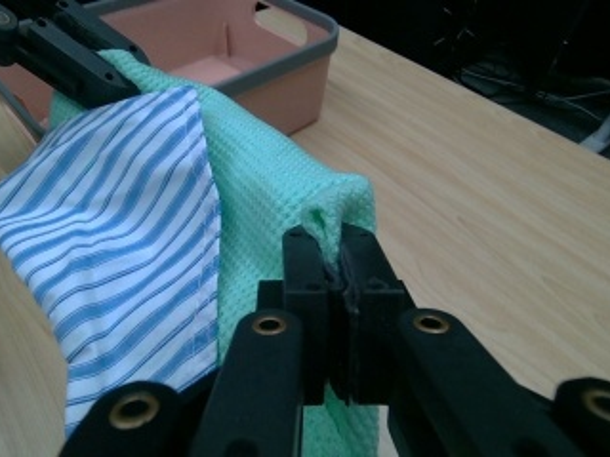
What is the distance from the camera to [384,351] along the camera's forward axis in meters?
0.075

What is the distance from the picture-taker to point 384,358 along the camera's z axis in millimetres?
75

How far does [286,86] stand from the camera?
0.358 m

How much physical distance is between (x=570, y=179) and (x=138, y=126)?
40.0 centimetres

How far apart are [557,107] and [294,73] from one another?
174.3 centimetres

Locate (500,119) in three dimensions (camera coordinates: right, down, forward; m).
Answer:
(0.210, -0.118, 0.451)

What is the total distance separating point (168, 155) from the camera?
12.1 centimetres

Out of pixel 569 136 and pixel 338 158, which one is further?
pixel 569 136

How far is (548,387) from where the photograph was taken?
258mm

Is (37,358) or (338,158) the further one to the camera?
(338,158)

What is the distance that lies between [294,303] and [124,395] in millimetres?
32

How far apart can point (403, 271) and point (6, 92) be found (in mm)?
307

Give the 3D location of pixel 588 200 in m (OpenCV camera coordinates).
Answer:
(0.251, -0.024, 0.374)

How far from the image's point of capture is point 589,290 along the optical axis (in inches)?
12.16

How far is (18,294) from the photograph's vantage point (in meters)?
0.276

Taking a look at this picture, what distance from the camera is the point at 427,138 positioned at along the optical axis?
1.380ft

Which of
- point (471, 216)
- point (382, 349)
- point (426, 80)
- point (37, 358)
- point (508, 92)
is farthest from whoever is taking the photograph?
point (508, 92)
